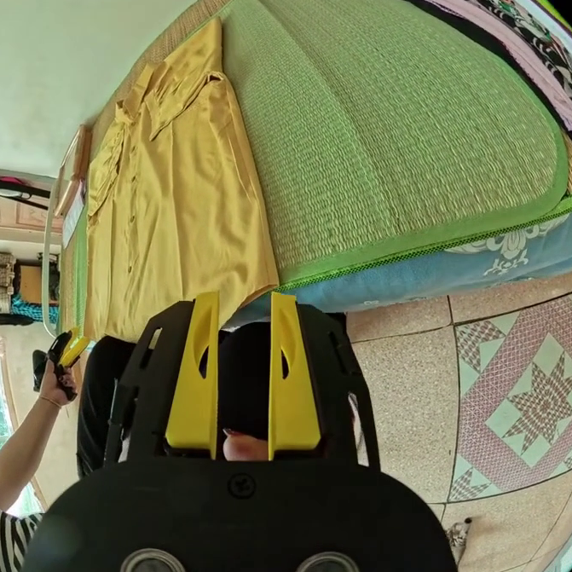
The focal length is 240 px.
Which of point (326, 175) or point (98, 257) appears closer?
point (326, 175)

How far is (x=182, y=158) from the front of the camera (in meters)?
0.383

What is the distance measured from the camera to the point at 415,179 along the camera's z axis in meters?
0.203

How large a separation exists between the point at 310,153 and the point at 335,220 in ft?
0.310

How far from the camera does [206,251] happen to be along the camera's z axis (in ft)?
1.053

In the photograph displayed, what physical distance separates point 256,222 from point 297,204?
0.053 meters

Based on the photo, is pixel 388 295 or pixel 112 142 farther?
pixel 112 142

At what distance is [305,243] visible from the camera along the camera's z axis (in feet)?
0.832

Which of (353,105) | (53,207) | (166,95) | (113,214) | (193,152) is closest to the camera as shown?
(353,105)

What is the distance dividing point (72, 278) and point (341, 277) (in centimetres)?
107.5

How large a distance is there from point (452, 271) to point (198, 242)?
326 mm

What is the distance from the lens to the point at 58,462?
1.576 meters

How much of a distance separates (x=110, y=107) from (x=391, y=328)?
56.69 inches

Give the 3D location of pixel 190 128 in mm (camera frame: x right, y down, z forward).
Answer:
(-173, -314, 386)

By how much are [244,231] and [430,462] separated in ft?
3.214

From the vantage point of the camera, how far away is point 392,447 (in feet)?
2.329

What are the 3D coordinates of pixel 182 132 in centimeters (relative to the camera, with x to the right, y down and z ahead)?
(-19.7, -31.7, 39.8)

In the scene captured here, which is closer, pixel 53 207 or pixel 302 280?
pixel 302 280

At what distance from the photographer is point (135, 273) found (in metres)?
0.428

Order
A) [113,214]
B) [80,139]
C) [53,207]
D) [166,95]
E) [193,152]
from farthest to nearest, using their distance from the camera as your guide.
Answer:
[53,207]
[80,139]
[113,214]
[166,95]
[193,152]

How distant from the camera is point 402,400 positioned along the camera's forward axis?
0.720m

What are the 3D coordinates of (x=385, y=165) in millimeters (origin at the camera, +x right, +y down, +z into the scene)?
(103, -119, 216)

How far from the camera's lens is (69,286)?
77.2 centimetres
